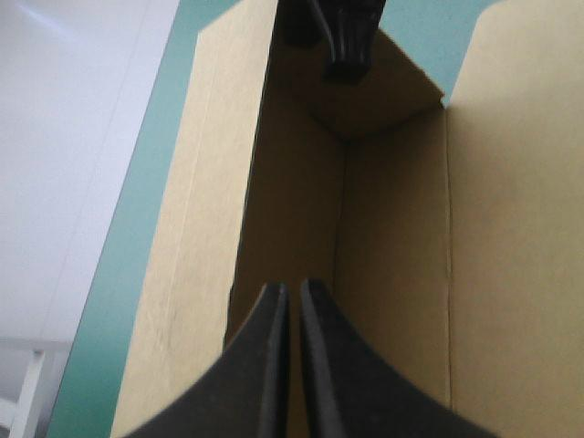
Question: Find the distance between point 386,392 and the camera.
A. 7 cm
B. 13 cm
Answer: A.

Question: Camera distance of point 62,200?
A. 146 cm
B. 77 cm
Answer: A.

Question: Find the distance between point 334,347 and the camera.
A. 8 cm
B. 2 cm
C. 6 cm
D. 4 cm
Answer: A.

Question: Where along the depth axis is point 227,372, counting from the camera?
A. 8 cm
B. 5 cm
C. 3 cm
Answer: A.

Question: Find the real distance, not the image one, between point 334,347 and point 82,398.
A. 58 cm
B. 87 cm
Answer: A.

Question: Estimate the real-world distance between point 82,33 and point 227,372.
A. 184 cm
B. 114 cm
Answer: A.

